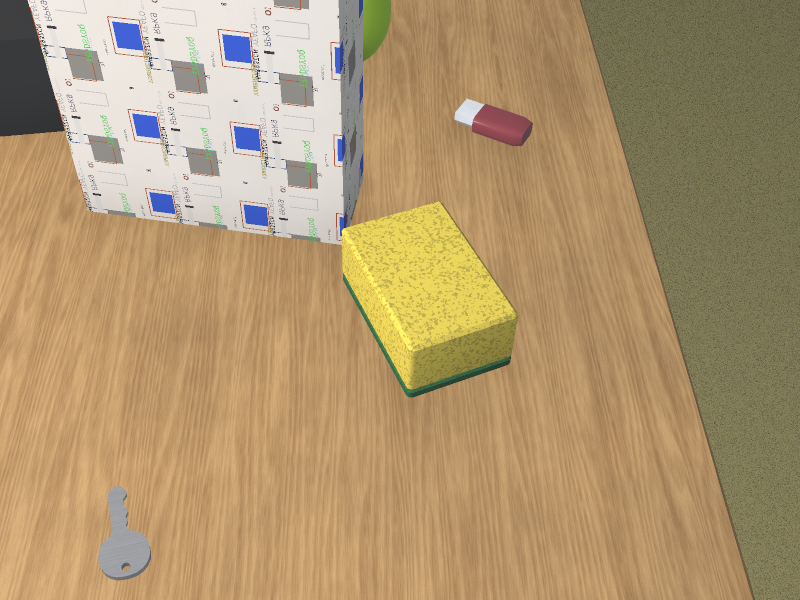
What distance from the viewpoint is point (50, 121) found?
641 mm

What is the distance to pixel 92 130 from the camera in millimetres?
548

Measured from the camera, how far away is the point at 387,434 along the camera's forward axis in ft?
1.623

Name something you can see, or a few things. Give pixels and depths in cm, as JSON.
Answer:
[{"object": "sponge", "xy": [427, 298], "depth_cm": 50.2}]

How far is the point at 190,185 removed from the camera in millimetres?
567

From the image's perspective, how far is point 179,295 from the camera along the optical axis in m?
0.554

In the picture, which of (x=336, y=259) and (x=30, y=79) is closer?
(x=336, y=259)

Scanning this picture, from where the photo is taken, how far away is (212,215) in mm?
582

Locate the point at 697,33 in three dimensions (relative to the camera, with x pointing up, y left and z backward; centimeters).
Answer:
(63.8, -71.2, -236.4)

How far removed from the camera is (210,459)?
0.482 m

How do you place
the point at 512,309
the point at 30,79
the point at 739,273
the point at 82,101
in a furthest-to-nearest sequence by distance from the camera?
the point at 739,273
the point at 30,79
the point at 82,101
the point at 512,309

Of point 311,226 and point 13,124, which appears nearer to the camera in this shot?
point 311,226

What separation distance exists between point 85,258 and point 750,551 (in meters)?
1.186

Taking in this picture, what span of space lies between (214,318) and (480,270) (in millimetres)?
149

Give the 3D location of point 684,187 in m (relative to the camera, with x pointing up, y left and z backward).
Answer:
(0.226, -0.573, -1.987)

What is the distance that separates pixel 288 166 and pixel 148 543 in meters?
0.214

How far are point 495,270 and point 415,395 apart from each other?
104 millimetres

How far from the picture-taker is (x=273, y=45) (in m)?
0.487
